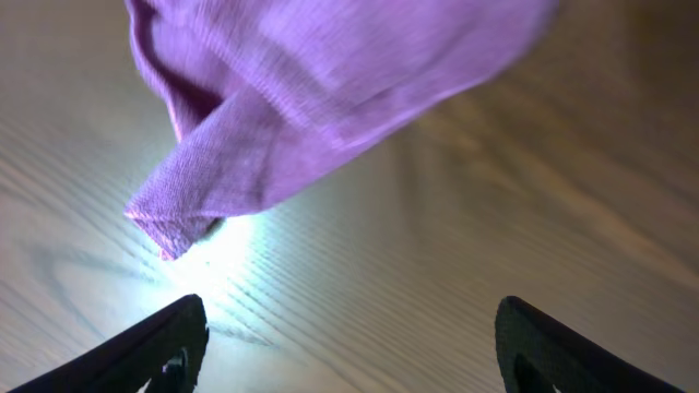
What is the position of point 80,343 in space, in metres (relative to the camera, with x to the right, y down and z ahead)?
(-0.202, 0.113, 0.266)

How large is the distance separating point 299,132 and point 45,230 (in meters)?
0.201

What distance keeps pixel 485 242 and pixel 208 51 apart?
20.3cm

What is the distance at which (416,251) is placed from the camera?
0.225 m

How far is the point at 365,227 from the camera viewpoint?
0.738 ft

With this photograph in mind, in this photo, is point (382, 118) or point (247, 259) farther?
point (247, 259)

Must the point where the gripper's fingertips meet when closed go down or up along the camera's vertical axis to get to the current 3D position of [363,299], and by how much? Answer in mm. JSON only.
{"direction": "down", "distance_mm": 35}

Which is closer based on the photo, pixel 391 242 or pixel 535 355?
pixel 535 355

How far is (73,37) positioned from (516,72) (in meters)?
0.271

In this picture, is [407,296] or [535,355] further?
[407,296]

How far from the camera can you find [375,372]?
245mm

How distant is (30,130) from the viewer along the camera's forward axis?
0.774ft

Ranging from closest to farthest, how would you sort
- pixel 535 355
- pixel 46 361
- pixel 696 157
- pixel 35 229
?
1. pixel 535 355
2. pixel 696 157
3. pixel 35 229
4. pixel 46 361

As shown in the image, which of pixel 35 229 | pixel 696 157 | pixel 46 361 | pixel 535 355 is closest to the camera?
pixel 535 355

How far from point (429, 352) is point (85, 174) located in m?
0.262

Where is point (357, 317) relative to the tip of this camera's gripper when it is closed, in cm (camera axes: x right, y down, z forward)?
(0.8, 4.7, 14.3)

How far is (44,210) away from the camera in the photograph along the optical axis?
0.809 feet

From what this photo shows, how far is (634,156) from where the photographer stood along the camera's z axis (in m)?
0.202

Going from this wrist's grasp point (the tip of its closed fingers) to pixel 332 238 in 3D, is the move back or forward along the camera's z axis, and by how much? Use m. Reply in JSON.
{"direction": "forward", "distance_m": 0.133}

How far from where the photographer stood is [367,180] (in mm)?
219

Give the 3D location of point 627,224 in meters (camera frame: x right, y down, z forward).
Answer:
(0.168, 0.018, 0.209)

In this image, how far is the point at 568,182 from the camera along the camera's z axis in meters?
0.208

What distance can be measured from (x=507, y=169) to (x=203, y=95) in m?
0.188

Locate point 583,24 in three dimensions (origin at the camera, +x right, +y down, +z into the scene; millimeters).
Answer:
(130, -93, 192)

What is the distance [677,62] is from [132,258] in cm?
35.4

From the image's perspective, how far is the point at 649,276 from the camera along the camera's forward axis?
0.214m

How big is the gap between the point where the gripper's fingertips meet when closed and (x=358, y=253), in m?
0.134
